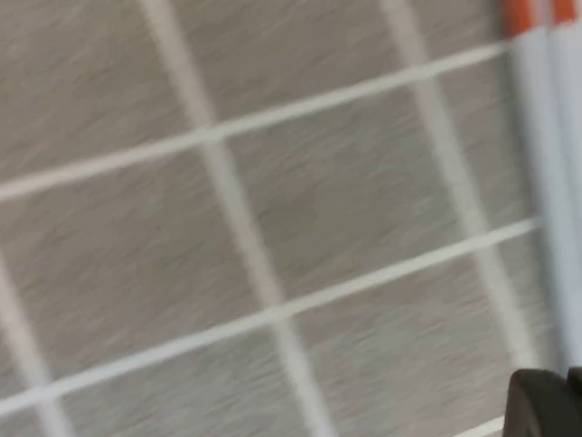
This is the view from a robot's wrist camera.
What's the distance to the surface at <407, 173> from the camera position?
approximately 17.5 centimeters

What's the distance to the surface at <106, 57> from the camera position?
approximately 16.3 centimeters

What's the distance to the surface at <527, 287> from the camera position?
approximately 17.8 centimeters

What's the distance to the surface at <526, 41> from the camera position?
approximately 18.5 centimeters

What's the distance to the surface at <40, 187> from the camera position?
approximately 15.7 centimeters

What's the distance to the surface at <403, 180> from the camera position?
approximately 17.4 centimeters

